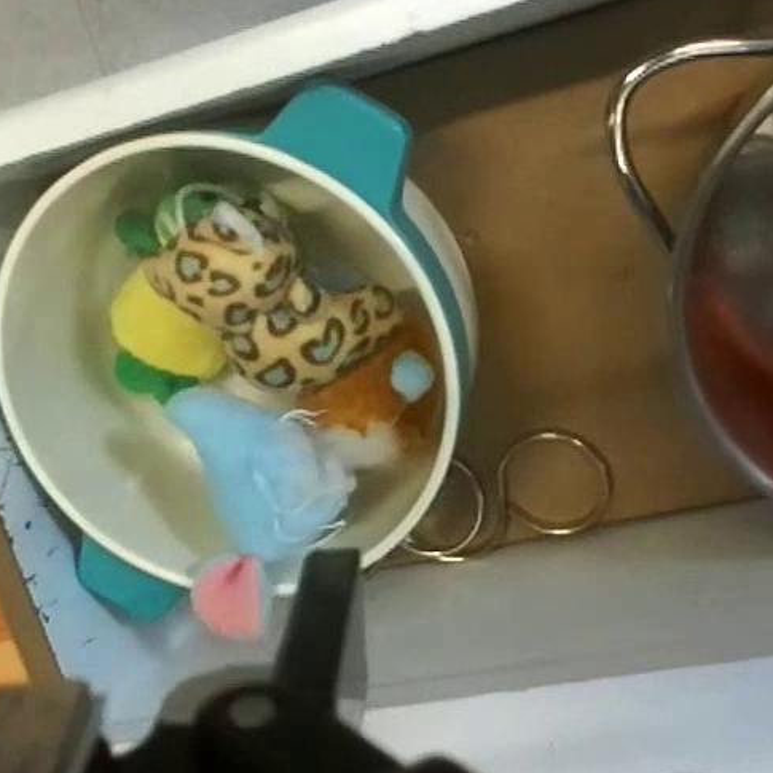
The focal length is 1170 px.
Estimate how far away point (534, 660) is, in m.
0.29
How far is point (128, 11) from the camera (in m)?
0.82
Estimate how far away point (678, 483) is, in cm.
34.9
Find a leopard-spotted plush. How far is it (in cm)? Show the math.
Position in the image: (298, 332)
Edges: (198, 218), (351, 366)
Size in the image = sqrt((351 - 198)^2 + (366 - 218)^2) = 213 px
True size ≈ 5.4 cm
Depth = focal length * true size / size in the image = 1170 * 5.4 / 213 = 29.7 cm
